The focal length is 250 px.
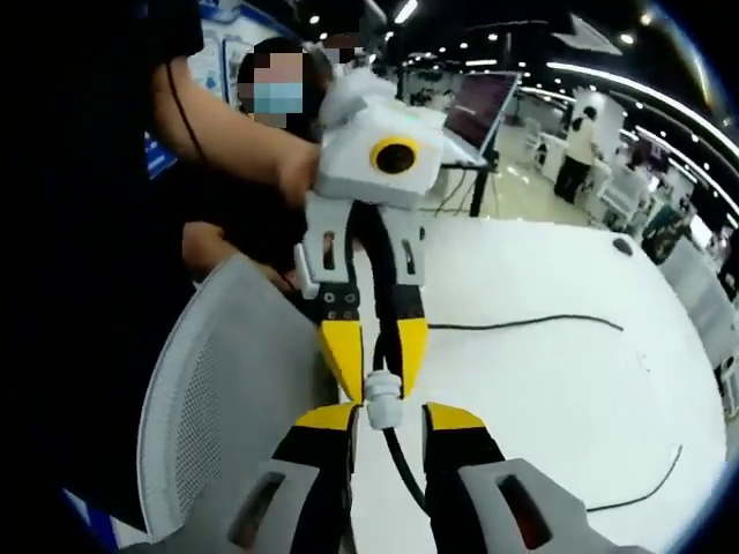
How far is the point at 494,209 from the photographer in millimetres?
2185

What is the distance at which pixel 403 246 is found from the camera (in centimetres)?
16.6

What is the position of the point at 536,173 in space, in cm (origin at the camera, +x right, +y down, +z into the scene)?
(258.9, -186.8, 313.6)

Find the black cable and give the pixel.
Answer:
[400,465]

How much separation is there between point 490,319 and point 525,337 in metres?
0.068

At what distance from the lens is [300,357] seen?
0.984 feet

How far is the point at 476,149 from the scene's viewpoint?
45.5cm

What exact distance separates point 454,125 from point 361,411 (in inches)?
28.74

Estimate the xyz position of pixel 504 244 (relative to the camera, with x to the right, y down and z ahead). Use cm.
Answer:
(27.7, -9.4, 49.3)

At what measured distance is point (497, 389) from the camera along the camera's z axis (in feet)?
0.901

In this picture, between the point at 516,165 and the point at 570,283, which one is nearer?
the point at 570,283

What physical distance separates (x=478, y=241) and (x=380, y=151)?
433 mm

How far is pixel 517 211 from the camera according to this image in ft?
7.116

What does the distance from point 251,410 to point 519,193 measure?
10.642ft

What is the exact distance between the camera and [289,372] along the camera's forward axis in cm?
27.3

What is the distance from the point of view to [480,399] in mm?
267

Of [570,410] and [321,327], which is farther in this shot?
[570,410]

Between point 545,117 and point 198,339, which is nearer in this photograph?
point 198,339
